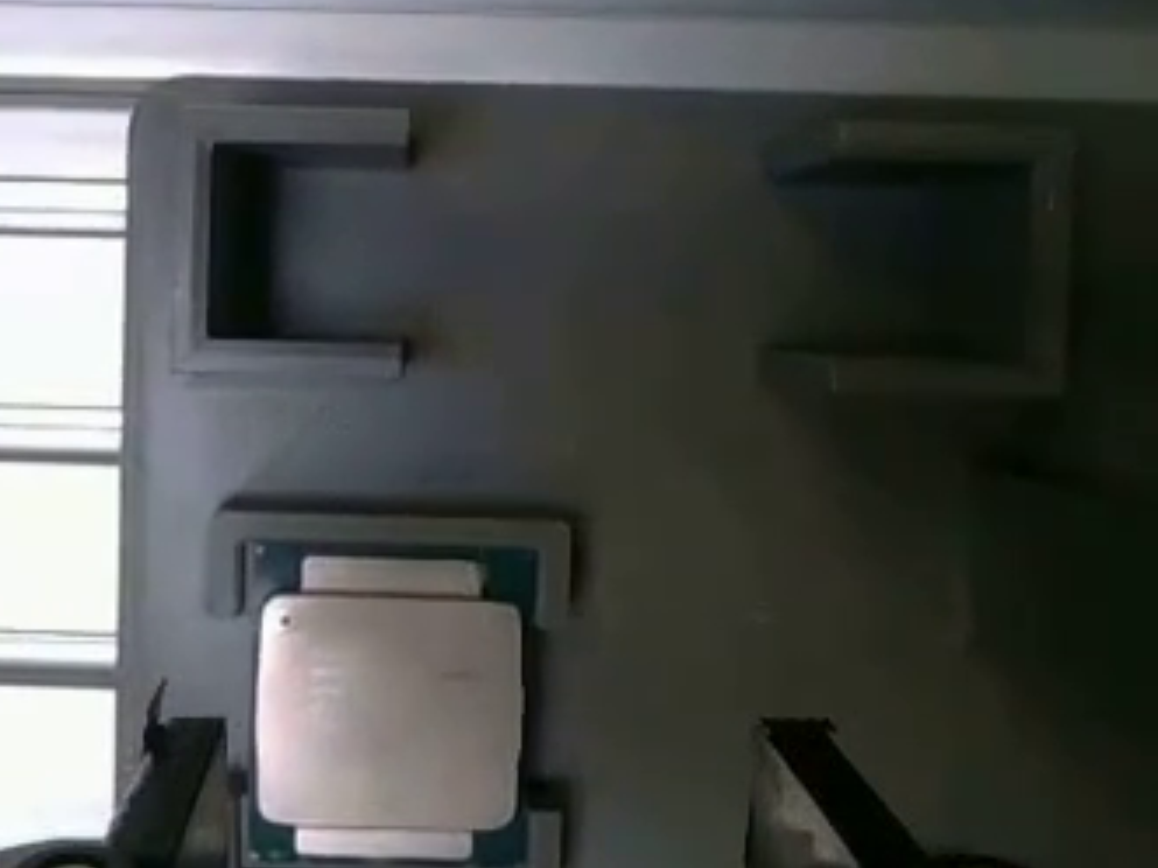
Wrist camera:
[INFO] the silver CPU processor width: 42 mm
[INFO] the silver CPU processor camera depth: 219 mm
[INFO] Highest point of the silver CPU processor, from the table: 22 mm
